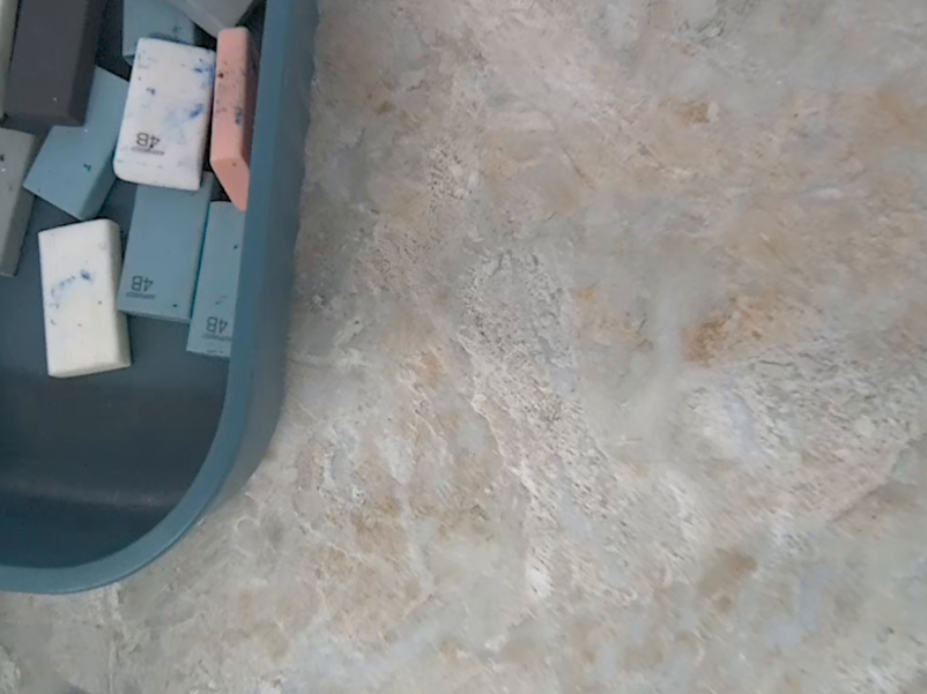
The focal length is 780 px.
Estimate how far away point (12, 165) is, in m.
0.254
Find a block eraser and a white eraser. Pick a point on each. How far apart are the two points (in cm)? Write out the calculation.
Block eraser: pixel (175, 71), depth ≈ 24.2 cm
White eraser: pixel (82, 315), depth ≈ 24.3 cm
Difference in the image plane ≈ 7.6 cm
Depth difference = 24.3 - 24.2 = 0.1 cm
Distance = √(difference in the image plane² + depth difference²) = √(7.6² + 0.1²) = 7.6 cm
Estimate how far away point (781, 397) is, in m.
0.216
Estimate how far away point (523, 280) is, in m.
0.233
